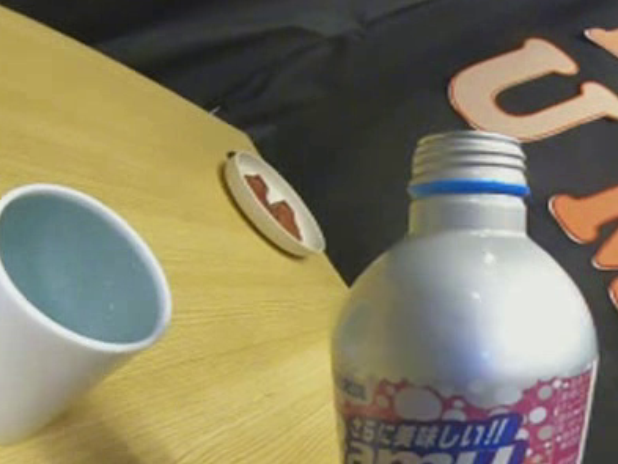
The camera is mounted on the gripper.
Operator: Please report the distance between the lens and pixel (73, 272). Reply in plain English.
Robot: The camera sees pixel (73, 272) at a depth of 19.7 centimetres.
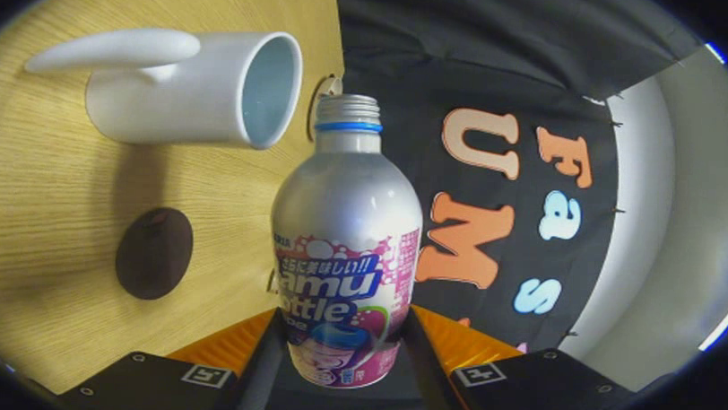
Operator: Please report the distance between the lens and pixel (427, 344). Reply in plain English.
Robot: The camera sees pixel (427, 344) at a depth of 10.4 centimetres.
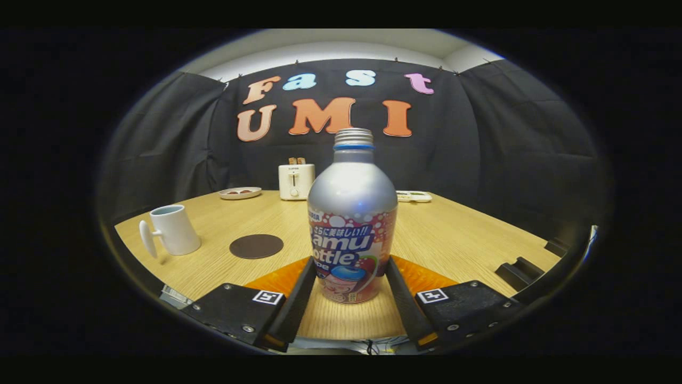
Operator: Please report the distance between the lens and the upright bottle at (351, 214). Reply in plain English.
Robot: The camera sees the upright bottle at (351, 214) at a depth of 10.2 centimetres.
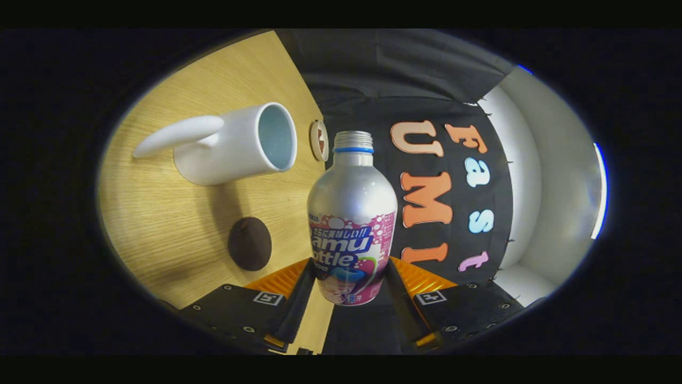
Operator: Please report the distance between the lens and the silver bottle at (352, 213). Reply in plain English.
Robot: The camera sees the silver bottle at (352, 213) at a depth of 10.1 centimetres.
